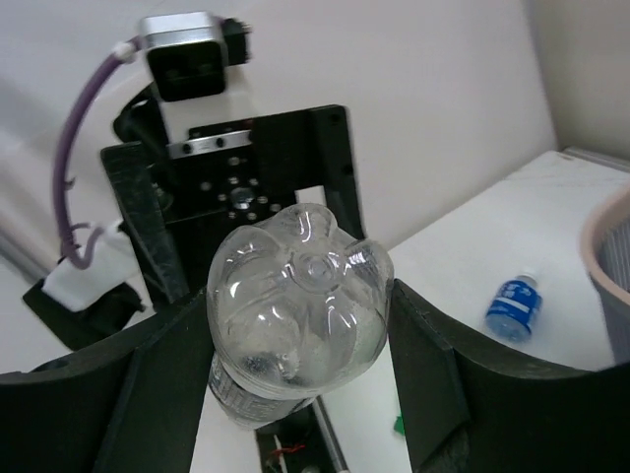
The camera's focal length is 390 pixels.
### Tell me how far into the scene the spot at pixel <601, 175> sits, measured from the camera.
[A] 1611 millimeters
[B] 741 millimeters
B

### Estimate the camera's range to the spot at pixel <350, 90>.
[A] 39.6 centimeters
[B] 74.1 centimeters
B

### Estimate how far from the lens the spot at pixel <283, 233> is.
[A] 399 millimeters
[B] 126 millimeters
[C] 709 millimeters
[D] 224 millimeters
B

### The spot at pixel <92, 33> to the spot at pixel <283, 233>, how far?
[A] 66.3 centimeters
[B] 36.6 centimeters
A

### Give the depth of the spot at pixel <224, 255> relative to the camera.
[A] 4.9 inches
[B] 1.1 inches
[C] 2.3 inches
A

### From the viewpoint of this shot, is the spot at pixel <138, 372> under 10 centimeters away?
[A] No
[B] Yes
B

